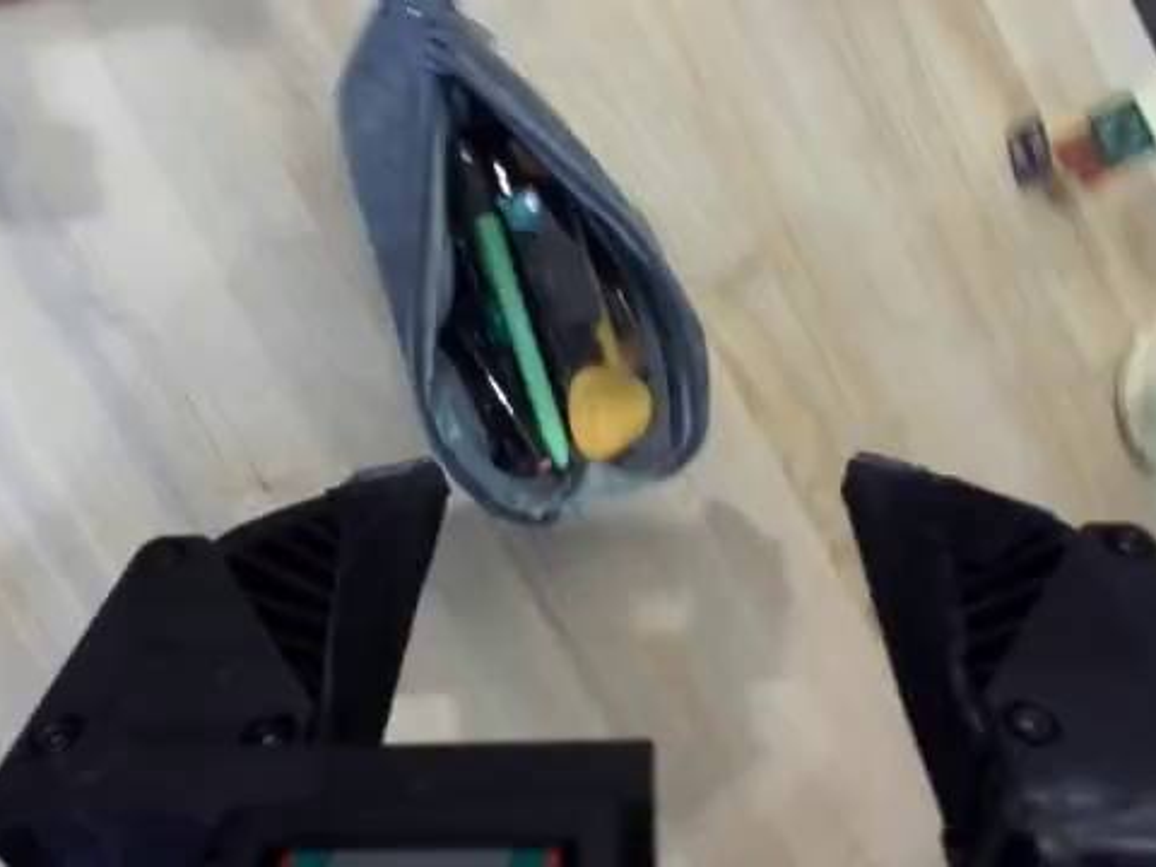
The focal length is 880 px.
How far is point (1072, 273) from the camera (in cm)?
47.7
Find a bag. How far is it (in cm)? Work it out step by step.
Position in the image: (427, 75)
Endpoints: (386, 291), (625, 201)
Size in pixels = √((625 − 386)² + (291 − 201)²) = 255 px
True size ≈ 10.0 cm
Depth = focal length × true size ÷ size in pixels = 880 × 10.0 ÷ 255 = 34.5 cm
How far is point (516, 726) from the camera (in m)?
0.403
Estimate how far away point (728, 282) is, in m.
0.435
